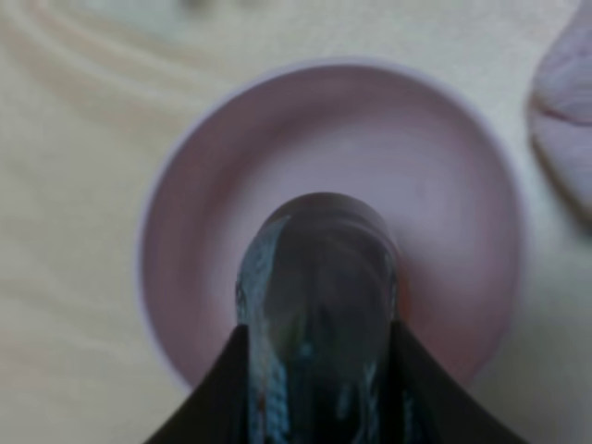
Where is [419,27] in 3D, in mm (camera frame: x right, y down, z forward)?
(56, -90, 261)

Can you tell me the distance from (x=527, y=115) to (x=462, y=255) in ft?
0.26

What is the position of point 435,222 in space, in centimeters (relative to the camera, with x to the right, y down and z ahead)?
(6.5, 0.0, 26.7)

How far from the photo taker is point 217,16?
0.833 ft

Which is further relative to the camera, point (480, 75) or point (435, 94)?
point (480, 75)

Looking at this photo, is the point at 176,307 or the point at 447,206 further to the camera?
the point at 447,206

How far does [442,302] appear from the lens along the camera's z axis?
10.32 inches

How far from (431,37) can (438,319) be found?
0.13m

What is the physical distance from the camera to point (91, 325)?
28.3 centimetres

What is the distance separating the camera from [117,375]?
0.29 metres

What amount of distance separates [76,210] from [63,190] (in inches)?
0.43

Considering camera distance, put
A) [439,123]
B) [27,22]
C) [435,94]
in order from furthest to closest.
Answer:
[27,22], [439,123], [435,94]

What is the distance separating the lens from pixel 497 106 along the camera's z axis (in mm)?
272

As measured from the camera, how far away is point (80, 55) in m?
0.25

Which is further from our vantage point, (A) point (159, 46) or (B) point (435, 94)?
(A) point (159, 46)

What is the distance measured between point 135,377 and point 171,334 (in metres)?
0.09

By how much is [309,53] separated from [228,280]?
0.370ft

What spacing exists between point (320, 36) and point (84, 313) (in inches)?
6.92

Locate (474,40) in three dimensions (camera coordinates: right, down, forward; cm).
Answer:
(8.2, -8.5, 26.4)

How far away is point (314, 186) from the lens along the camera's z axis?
0.27 m

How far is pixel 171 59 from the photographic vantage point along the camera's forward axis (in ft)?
0.84

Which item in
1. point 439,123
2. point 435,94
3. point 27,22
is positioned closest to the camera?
point 435,94

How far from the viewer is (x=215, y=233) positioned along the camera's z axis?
0.847 feet
